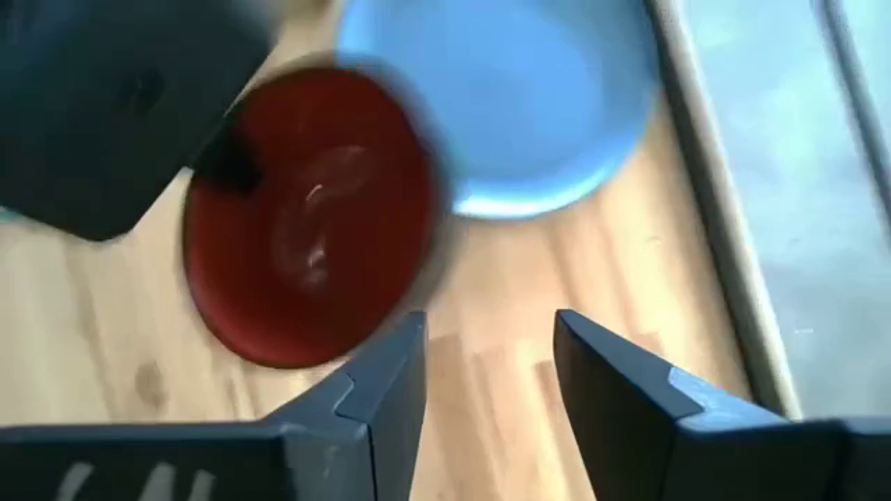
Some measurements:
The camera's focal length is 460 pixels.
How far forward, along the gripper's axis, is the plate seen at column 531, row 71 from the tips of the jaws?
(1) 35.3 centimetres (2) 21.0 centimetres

(1)

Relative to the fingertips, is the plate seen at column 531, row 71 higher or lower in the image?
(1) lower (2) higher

(2)

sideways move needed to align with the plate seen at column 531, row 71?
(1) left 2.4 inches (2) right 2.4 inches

(2)

